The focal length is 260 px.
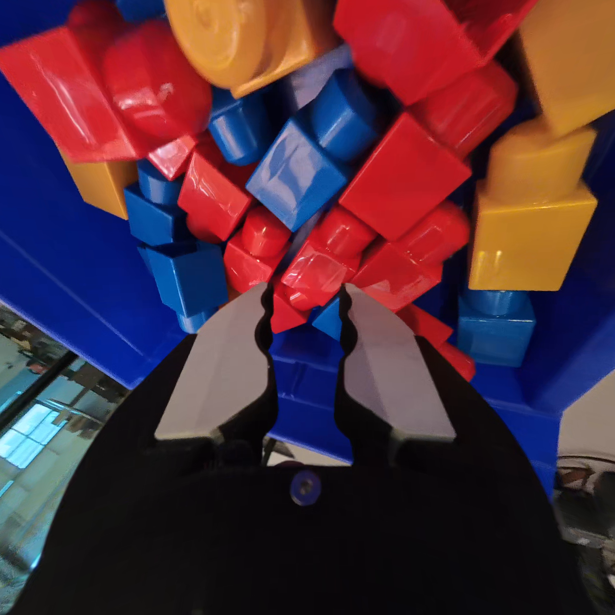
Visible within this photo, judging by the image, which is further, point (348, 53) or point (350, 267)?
point (350, 267)

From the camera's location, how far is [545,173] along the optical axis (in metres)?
0.083

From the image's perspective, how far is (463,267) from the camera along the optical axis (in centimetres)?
14.2

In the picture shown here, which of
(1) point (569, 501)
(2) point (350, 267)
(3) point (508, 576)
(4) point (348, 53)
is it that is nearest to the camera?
(3) point (508, 576)

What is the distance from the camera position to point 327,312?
0.544ft

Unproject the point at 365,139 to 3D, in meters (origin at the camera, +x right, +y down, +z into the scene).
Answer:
(0.021, -0.061, 0.094)

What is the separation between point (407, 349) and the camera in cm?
8.6

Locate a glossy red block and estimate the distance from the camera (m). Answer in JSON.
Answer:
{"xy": [316, 276], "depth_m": 0.146}

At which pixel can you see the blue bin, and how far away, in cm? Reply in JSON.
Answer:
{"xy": [60, 299], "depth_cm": 16.6}

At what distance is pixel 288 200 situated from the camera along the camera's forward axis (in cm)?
11.6

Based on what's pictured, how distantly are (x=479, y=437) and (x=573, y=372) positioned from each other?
0.088m

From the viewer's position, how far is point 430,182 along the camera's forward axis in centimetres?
9.3

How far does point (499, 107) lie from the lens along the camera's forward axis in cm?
7.7

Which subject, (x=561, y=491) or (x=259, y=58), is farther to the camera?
(x=561, y=491)

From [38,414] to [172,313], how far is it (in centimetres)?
648.7

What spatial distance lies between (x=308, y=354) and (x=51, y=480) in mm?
6672

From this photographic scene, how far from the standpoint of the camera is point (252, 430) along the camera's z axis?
0.230 ft

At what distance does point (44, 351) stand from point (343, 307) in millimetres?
6101

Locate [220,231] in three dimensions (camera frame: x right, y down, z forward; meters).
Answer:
(-0.049, -0.043, 0.146)
